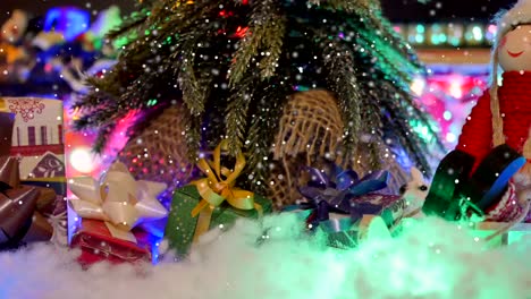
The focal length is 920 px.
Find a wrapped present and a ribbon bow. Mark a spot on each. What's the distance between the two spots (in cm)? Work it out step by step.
Wrapped present: pixel (346, 203), depth ≈ 63.1 cm
Ribbon bow: pixel (220, 189), depth ≈ 67.9 cm
Offset in the image plane ≈ 8.9 cm
Depth offset = 67.9 - 63.1 = 4.8 cm
Straight-line distance = √(offset in the image plane² + depth offset²) = √(8.9² + 4.8²) = 10.1 cm
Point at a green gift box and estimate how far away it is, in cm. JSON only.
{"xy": [190, 223], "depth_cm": 67.7}
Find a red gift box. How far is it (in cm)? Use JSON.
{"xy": [109, 245], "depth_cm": 66.2}
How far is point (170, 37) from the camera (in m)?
0.737
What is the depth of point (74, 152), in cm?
92.6
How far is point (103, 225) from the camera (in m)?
0.679
